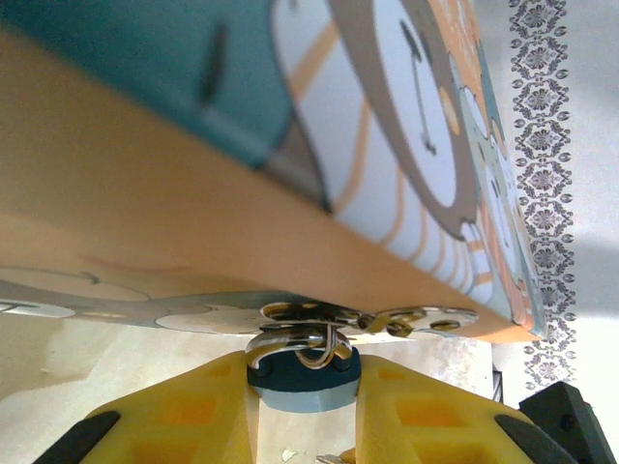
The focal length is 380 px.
the surface at (496, 36) to the surface at (273, 444) dist:
66 centimeters.
nearer to lens (the surface at (49, 335) / the surface at (496, 36)):
The surface at (49, 335).
farther target (the surface at (597, 168), the surface at (273, 416)):
The surface at (597, 168).
farther one between the surface at (19, 314) and the surface at (513, 60):
The surface at (513, 60).
the surface at (273, 444) depth from viewpoint:
16 centimeters.
distance the surface at (49, 335) to the surface at (597, 168):
66 centimeters.
